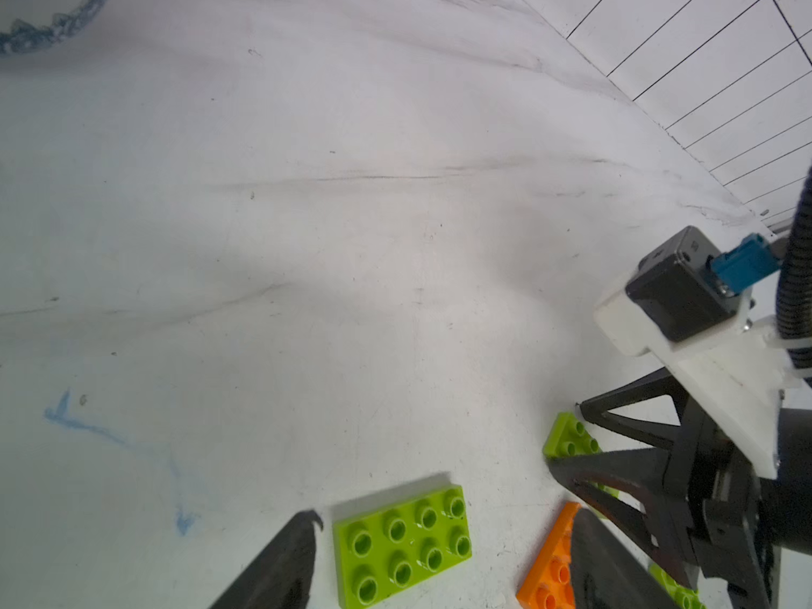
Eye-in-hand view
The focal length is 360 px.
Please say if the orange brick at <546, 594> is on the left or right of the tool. Right
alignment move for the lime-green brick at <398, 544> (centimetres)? Left 1.1 centimetres, down 6.7 centimetres
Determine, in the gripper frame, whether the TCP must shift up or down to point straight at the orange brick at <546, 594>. Down
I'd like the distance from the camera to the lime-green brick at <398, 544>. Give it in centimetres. Around 15.9 centimetres
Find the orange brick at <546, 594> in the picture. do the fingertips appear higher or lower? Higher
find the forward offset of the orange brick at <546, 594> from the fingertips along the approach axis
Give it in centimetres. Around 4.7 centimetres
